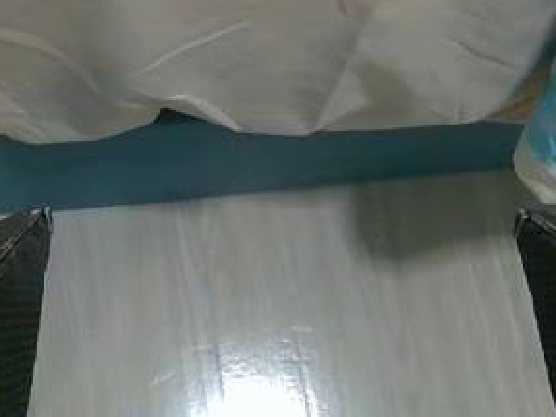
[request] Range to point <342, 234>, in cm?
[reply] Around 74.6 cm.
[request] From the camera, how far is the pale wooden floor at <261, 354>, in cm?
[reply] Around 70.4 cm.
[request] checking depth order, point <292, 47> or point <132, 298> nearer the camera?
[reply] Point <292, 47>.
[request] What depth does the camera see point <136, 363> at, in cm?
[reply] Around 68.0 cm.
